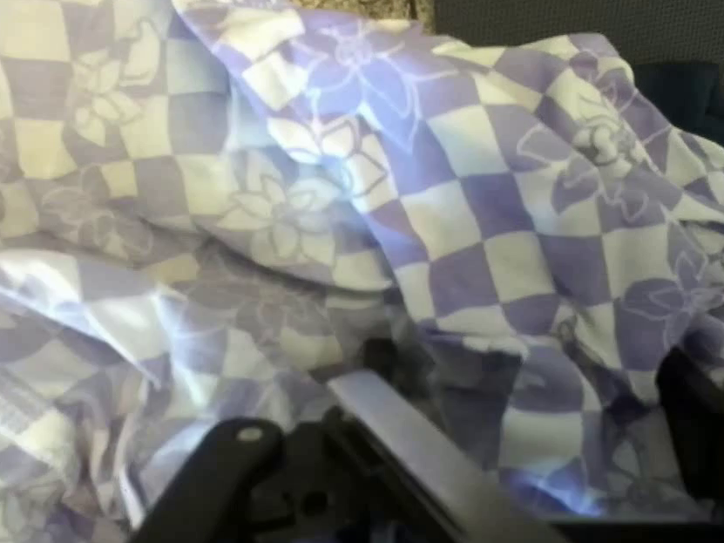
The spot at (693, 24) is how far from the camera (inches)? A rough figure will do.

8 inches.

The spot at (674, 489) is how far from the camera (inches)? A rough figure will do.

5 inches.

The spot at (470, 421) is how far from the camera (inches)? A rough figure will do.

5 inches.

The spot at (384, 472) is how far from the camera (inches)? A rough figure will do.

4 inches.

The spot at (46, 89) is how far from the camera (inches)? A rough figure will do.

6 inches.

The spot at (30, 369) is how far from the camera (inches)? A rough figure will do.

5 inches.

